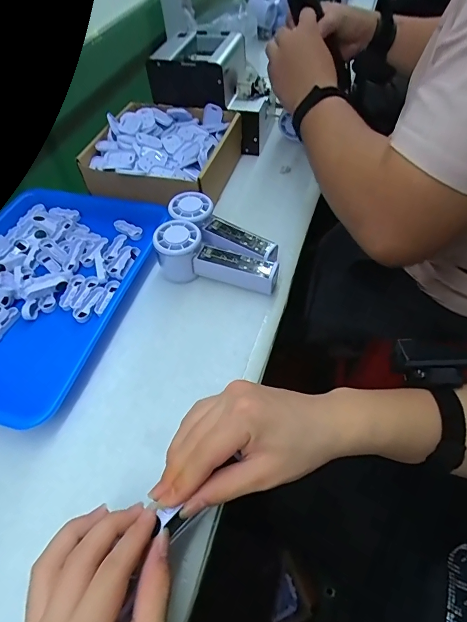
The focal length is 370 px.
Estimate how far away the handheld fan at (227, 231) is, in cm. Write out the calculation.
Edge pixels: (177, 194), (273, 261)
True size ≈ 15.2 cm
Apparent size = √((273 − 177)² + (261 − 194)²) = 117 px
Distance from the camera = focal length × true size / apparent size = 370 × 15.2 / 117 = 48.1 cm
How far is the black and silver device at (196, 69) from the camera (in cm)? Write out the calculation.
Edge pixels: (145, 66), (246, 65)
True size ≈ 16.9 cm
Apparent size = √((246 − 145)² + (66 − 65)²) = 101 px
Distance from the camera = focal length × true size / apparent size = 370 × 16.9 / 101 = 61.9 cm
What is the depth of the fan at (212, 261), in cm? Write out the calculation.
Edge pixels: (152, 238), (272, 293)
True size ≈ 16.1 cm
Apparent size = √((272 − 152)² + (293 − 238)²) = 132 px
Distance from the camera = focal length × true size / apparent size = 370 × 16.1 / 132 = 45.1 cm
